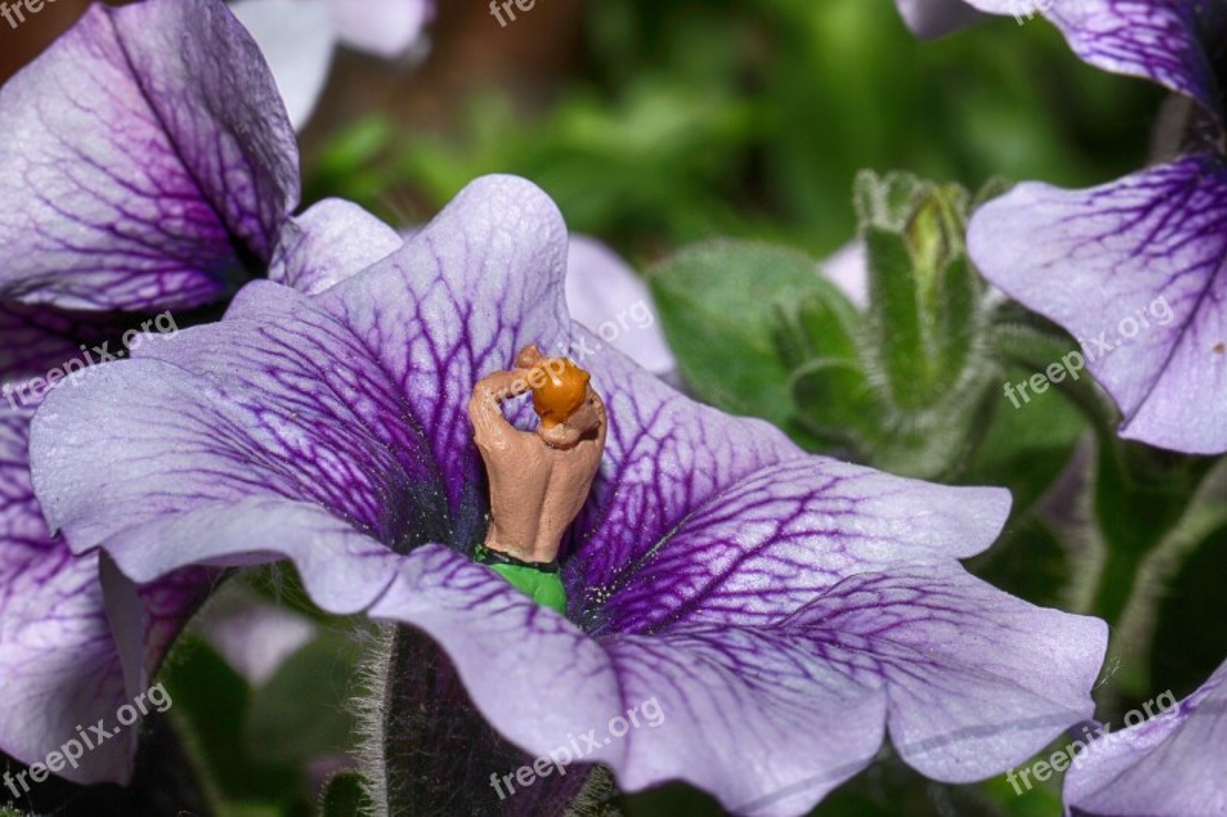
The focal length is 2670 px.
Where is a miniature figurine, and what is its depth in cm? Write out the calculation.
Position in the image: (537, 468)
Edge pixels: (528, 593), (540, 351)
Span in pixels = √((540 - 528)² + (593 - 351)²) = 242 px
True span ≈ 1.3 cm
Depth = focal length × true span / span in pixels = 2670 × 1.3 / 242 = 14.3 cm
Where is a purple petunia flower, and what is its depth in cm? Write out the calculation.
Position in the image: (646, 561)
Edge pixels: (101, 370), (1091, 707)
Span in pixels = √((1091 - 101)² + (707 - 370)²) = 1046 px
True span ≈ 5.3 cm
Depth = focal length × true span / span in pixels = 2670 × 5.3 / 1046 = 13.5 cm
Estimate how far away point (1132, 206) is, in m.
0.154
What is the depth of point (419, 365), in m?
0.146
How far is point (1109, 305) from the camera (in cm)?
14.6
